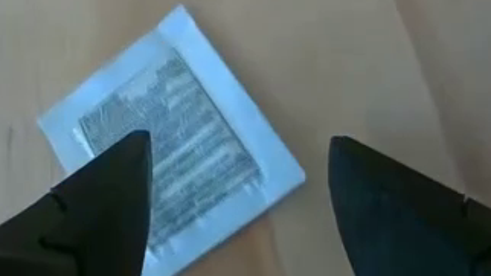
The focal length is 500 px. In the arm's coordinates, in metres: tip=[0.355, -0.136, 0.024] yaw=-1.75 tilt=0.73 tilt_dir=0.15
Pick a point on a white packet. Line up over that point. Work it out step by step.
White packet: at (166, 90)
Going straight down, the gripper lands at: (255, 164)
Offset right in the picture ≈ -0.023 m
Offset up in the picture ≈ 0.020 m
Picture right, in the arm's axes = (cos(yaw), sin(yaw)) = (cos(-1.75), sin(-1.75)) = (-0.178, -0.984)
Picture up, in the arm's axes = (-sin(yaw), cos(yaw)) = (0.984, -0.178)
Move = offset right × picture right + offset up × picture up = -0.023 × (-0.178, -0.984) + 0.020 × (0.984, -0.178) = (0.024, 0.019) m
New position = tip + move = (0.355, -0.136) + (0.024, 0.019) = (0.379, -0.117) m
Length of the move = √(0.024² + 0.019²) = 0.031 m
Lined up already (within 0.02 m)? 0.031 ≥ 0.02, so no
